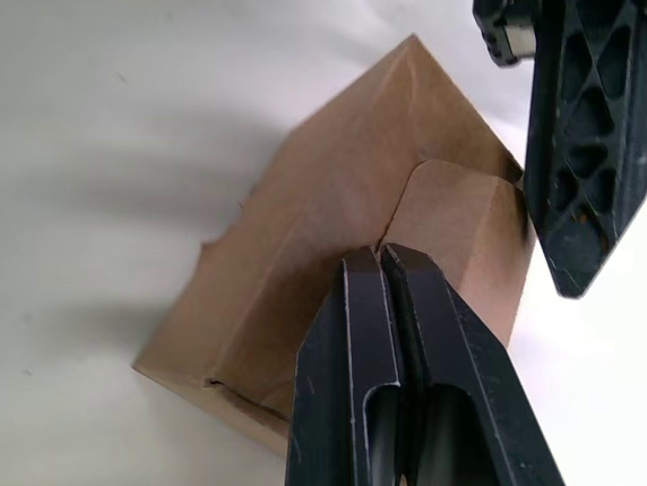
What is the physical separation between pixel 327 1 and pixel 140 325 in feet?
0.494

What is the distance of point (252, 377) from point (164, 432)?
0.186 ft

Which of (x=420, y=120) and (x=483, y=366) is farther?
(x=420, y=120)

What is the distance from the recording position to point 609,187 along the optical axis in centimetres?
10.2

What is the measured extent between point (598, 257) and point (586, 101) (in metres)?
0.038

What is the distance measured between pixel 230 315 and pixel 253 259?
0.048 ft

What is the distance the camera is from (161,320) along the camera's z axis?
0.127 m

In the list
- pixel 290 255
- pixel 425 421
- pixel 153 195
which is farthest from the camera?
pixel 153 195

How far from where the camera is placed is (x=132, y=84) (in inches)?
5.52

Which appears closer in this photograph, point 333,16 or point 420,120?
point 420,120

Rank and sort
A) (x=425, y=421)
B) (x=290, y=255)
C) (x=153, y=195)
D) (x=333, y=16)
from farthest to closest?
(x=333, y=16) → (x=153, y=195) → (x=290, y=255) → (x=425, y=421)

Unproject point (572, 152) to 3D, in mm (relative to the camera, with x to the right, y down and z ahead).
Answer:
(61, -22, 109)

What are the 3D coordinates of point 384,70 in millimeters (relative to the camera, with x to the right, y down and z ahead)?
(16, -44, 115)

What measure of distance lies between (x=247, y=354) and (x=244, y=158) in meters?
0.087

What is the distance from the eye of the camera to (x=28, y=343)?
112 mm

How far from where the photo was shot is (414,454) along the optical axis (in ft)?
0.203

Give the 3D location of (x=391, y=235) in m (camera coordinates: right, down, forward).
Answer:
(0.017, -0.002, 0.108)

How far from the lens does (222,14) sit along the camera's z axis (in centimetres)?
16.1

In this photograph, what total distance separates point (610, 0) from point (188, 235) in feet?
0.402

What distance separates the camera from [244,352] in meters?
0.080

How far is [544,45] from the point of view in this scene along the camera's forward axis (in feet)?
0.358

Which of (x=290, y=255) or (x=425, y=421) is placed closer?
(x=425, y=421)

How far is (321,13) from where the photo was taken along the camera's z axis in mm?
186
